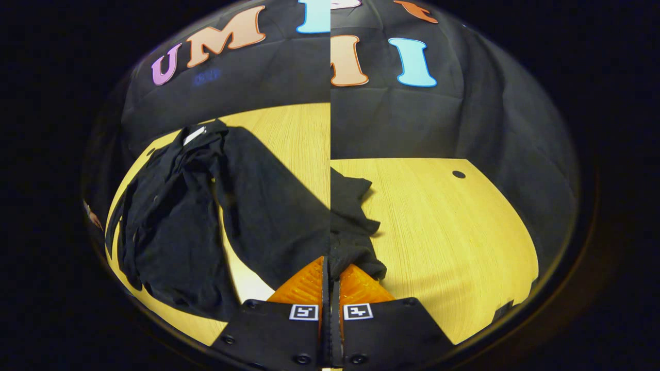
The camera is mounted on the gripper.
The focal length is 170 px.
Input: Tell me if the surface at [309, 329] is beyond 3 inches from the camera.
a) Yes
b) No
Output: b)
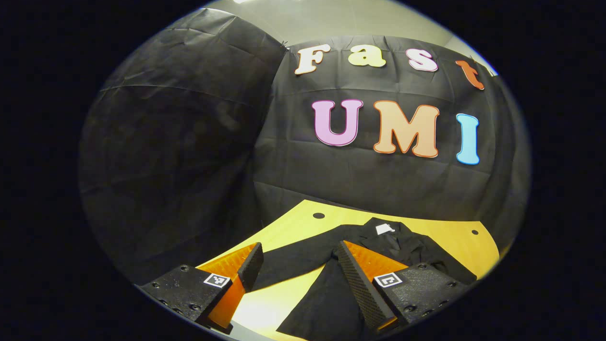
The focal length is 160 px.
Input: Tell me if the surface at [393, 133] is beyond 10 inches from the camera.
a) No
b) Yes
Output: b)
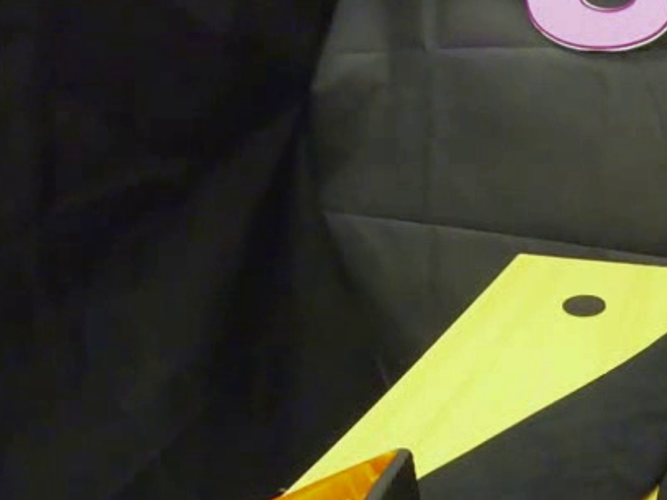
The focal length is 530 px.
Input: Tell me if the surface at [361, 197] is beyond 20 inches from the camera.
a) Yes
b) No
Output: a)
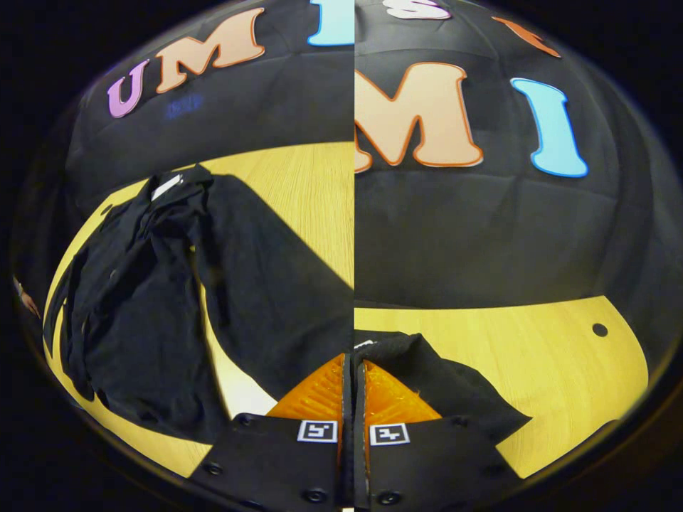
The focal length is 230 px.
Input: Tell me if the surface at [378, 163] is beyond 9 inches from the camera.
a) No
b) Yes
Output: b)
